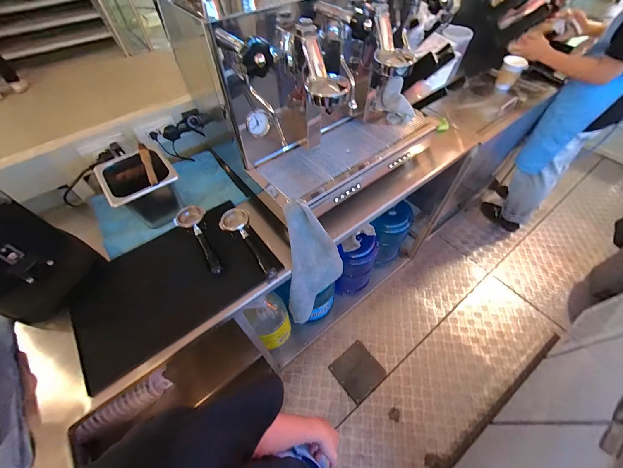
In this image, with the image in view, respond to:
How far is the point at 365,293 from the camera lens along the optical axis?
1.501 metres

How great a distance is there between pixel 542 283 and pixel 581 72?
1.087 metres

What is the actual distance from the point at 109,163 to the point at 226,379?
0.793 metres

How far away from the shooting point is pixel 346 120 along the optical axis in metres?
0.793

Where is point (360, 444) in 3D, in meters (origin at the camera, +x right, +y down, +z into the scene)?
(0.206, 0.884, 1.105)

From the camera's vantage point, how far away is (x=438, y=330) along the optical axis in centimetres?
139.3

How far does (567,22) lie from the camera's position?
1.078 metres

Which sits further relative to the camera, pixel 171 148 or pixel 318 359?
pixel 318 359

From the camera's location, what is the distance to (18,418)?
1.526 feet

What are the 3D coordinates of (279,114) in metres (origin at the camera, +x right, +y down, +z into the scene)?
(-0.089, -0.331, 0.726)

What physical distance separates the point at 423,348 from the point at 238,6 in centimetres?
152.8

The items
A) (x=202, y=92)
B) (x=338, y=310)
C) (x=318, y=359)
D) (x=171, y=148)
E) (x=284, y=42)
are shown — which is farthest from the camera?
(x=338, y=310)

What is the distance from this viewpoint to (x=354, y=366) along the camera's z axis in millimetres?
1290

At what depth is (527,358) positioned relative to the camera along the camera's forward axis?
129.7 cm

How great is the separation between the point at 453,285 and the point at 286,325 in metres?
1.022

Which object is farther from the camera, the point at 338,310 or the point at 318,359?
the point at 338,310

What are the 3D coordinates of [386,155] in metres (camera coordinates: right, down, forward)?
(0.205, -0.217, 0.722)

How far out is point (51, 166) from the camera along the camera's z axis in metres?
0.759

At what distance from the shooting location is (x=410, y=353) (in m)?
1.326

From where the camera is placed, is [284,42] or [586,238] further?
[586,238]

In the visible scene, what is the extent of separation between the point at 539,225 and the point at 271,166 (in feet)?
6.393

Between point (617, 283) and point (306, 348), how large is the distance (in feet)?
5.257

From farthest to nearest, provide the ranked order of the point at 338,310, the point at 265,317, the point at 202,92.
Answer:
1. the point at 338,310
2. the point at 265,317
3. the point at 202,92
